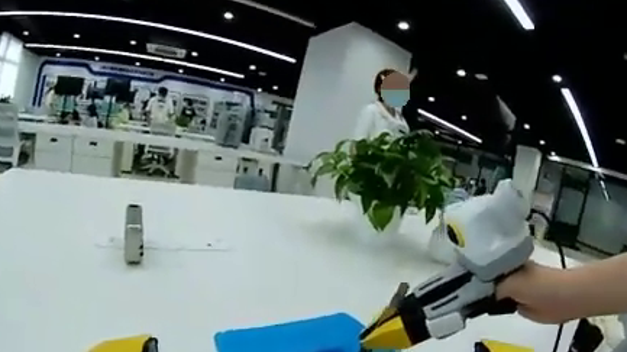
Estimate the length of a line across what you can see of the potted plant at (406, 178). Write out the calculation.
True span ≈ 32.1 cm
Opposite edges: (335, 190), (449, 172)
Apparent span = √((449 - 335)² + (190 - 172)²) = 115 px
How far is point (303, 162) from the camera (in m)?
3.272
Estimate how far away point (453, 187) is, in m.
0.776
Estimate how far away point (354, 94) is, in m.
3.077
